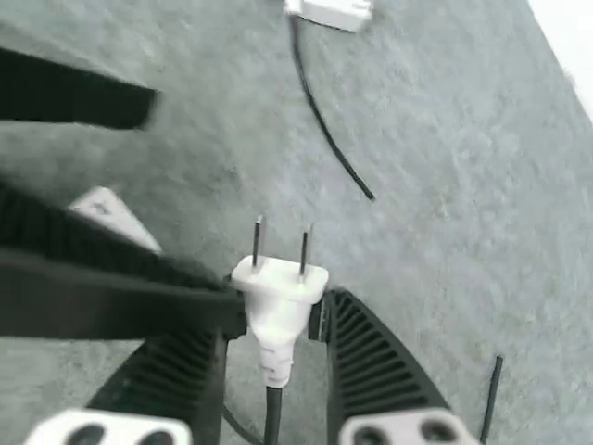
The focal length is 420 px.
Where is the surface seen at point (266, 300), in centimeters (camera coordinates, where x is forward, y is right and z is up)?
(10.8, -1.0, -2.0)

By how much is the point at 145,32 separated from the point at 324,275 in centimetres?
20.0

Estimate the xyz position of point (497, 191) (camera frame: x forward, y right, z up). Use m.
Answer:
(0.330, 0.151, 0.025)

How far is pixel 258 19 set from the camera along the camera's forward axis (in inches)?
10.51

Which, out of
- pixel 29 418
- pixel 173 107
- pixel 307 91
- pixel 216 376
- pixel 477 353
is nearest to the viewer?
pixel 216 376

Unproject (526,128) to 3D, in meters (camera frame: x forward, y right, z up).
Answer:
(0.352, 0.186, 0.079)

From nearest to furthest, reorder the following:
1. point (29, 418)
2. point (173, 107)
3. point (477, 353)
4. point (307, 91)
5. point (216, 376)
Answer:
point (216, 376) → point (29, 418) → point (173, 107) → point (307, 91) → point (477, 353)

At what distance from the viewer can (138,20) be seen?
0.778 feet

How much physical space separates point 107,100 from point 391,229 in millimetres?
205

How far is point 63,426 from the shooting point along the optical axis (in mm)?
69

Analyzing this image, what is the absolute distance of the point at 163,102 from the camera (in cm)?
23.7

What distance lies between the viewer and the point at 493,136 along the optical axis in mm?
335

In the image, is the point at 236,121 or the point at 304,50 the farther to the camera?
the point at 304,50

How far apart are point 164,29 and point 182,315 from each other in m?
0.21

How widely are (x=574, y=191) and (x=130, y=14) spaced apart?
36.9cm

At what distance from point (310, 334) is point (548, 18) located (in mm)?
395

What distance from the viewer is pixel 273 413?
0.440 feet

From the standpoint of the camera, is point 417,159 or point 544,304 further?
point 544,304

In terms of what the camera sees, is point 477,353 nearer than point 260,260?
No

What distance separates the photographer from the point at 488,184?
0.33 metres

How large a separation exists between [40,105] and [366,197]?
20.2 cm

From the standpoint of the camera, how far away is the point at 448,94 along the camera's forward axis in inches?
12.71

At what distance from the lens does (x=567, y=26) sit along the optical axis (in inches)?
14.28
